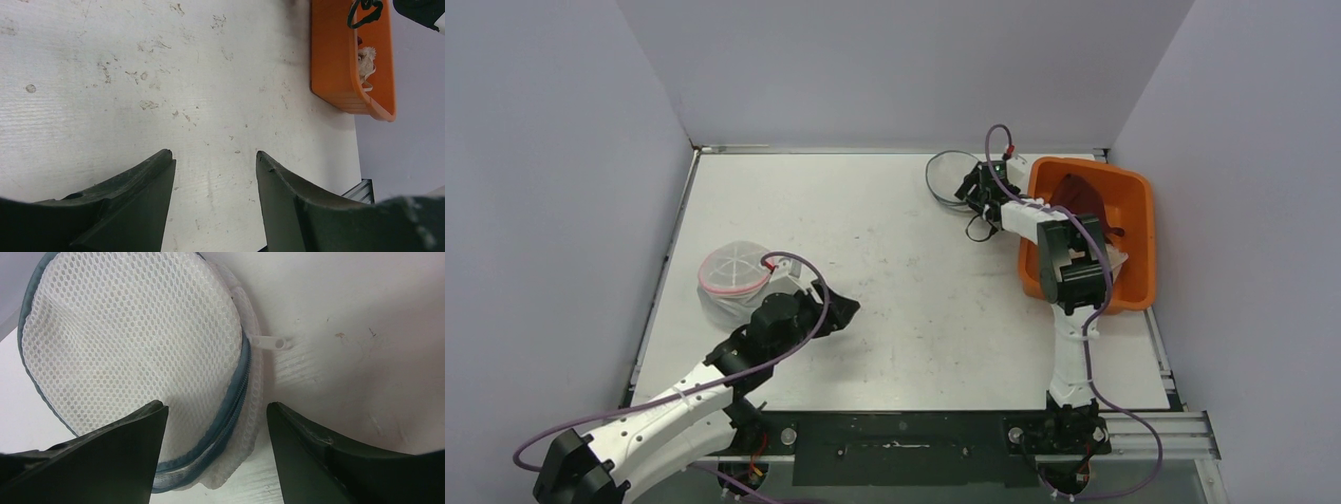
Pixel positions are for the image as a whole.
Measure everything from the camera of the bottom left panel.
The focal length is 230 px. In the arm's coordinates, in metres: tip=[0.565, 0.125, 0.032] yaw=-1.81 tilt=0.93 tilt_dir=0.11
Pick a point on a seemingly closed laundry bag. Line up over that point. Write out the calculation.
Seemingly closed laundry bag: pixel (131, 346)
Spot straight below the gripper: (216, 405)
Gap right in the picture ≈ -0.047 m
Gap up in the picture ≈ 0.038 m
Picture right, in the arm's axes = (cos(yaw), sin(yaw)) = (cos(-1.81), sin(-1.81)) = (-0.237, -0.972)
Picture up, in the arm's axes = (-sin(yaw), cos(yaw)) = (0.972, -0.237)
Move = gap right · picture right + gap up · picture up = -0.047 · (-0.237, -0.972) + 0.038 · (0.972, -0.237) = (0.048, 0.037) m
New position = tip + move = (0.565, 0.125) + (0.048, 0.037) = (0.613, 0.162) m
Length of the move = √(0.048² + 0.037²) = 0.061 m
Lined up already (within 0.02 m)? 0.061 ≥ 0.02, so no
